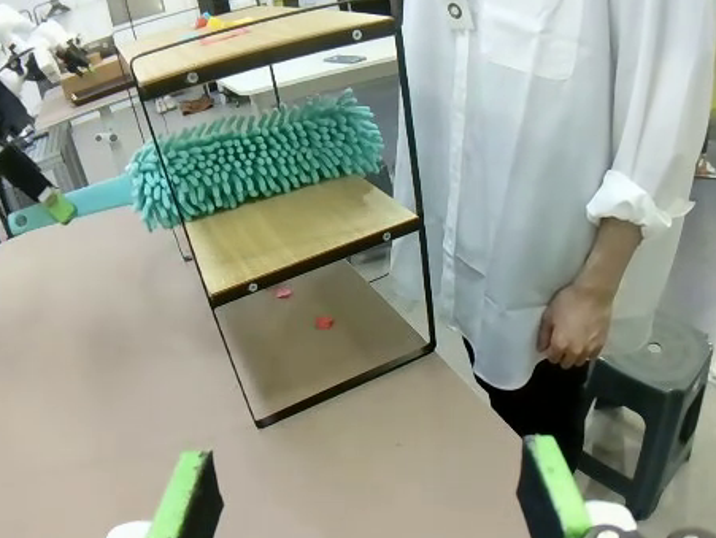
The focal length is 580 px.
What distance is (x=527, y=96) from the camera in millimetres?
602

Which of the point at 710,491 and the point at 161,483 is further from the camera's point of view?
the point at 710,491

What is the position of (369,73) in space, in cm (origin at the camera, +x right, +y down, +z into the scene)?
(4.1, -68.1, 192.0)

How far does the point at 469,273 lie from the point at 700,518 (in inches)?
35.73

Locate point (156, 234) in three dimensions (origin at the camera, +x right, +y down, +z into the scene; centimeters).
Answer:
(-35.4, -6.3, 96.3)

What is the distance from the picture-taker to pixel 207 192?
0.59m

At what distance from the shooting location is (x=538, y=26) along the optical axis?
0.56m

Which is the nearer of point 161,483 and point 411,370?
point 161,483

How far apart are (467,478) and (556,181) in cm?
35.8

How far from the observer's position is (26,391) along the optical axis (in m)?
0.64

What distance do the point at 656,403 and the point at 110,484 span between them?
1.00 metres

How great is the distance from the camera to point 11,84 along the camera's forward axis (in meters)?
0.52

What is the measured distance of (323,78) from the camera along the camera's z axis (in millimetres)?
1856

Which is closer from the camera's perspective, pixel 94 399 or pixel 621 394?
pixel 94 399

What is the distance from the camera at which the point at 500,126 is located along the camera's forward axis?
64.9 cm

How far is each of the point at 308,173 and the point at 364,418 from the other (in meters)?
0.27

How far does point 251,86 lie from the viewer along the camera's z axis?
1.87 meters
